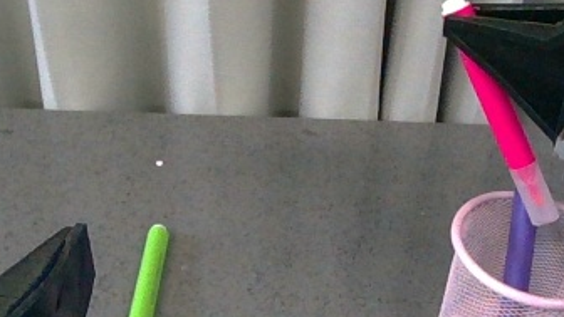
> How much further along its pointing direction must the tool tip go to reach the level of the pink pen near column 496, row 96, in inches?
About 7.8 inches.
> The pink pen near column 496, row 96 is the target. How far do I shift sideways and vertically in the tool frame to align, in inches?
3.4 inches to the right; 3.2 inches down.
